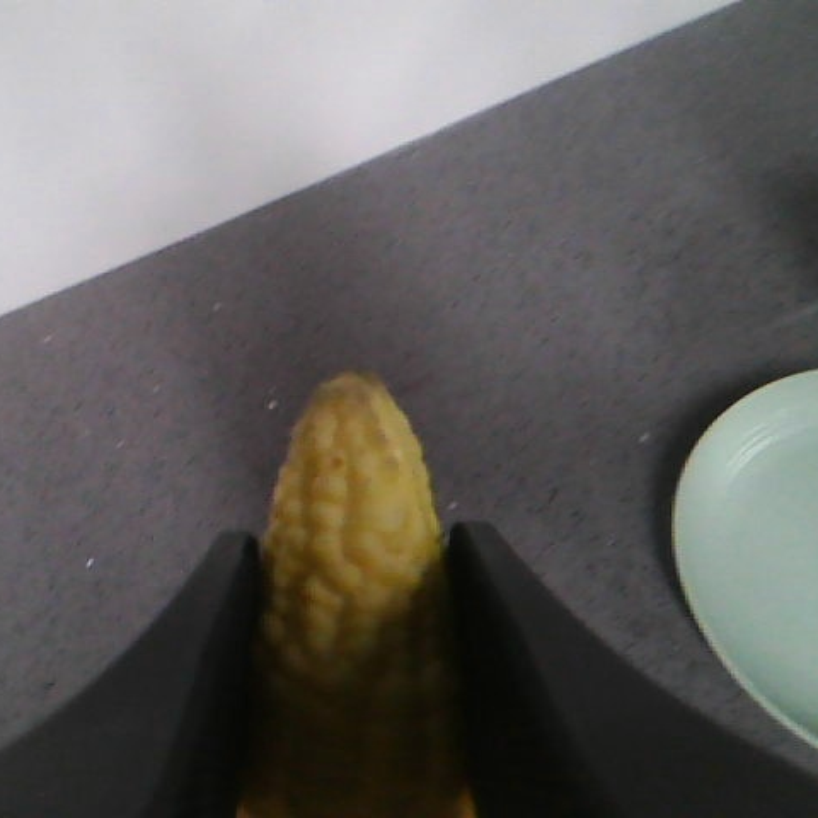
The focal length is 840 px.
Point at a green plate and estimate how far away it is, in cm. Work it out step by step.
Position in the image: (798, 486)
Opposite edges: (794, 375), (794, 730)
Apparent span = 730 - 375 = 355 px
True span ~ 17.1 cm
Depth = focal length * true span / apparent span = 840 * 17.1 / 355 = 40.5 cm
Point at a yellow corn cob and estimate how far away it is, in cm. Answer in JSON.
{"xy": [355, 740], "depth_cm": 10.1}
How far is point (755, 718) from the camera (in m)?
0.388
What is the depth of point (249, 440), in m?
0.503
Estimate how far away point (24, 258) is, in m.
0.553
